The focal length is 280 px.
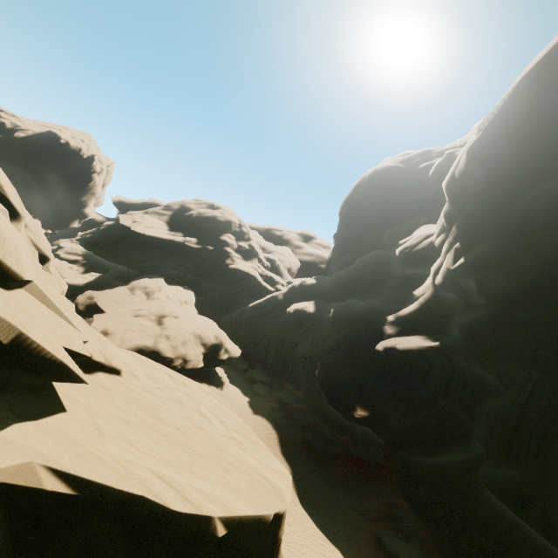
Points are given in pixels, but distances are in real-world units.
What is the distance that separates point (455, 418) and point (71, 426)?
2253 cm

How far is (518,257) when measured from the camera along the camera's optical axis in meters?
14.7

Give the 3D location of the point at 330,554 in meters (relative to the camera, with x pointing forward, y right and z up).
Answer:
(15.91, 2.96, -15.73)

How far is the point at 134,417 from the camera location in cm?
579

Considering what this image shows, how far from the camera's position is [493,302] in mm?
16781

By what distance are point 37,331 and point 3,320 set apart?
2.29ft

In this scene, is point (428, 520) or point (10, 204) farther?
point (428, 520)

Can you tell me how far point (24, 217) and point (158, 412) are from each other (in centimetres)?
1007

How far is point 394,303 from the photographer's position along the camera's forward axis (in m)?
32.3

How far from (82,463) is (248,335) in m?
45.3

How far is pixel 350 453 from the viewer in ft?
88.4

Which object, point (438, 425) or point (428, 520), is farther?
point (438, 425)

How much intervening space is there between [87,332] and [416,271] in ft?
121

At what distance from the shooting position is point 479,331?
1627 centimetres

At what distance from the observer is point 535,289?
14289mm

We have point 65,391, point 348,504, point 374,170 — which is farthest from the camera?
point 374,170

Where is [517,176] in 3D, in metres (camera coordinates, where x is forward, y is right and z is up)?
(17.16, 14.66, 6.30)

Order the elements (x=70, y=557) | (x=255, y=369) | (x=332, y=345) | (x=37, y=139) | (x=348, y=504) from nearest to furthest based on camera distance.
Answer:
(x=70, y=557) → (x=348, y=504) → (x=332, y=345) → (x=255, y=369) → (x=37, y=139)

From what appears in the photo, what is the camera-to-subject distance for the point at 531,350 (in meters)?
13.7

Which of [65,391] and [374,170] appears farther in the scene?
[374,170]

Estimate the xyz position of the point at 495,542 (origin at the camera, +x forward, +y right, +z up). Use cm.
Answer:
(1295, 1006, -1224)

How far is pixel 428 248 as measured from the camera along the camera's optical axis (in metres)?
31.2

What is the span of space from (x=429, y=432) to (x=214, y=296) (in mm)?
46521
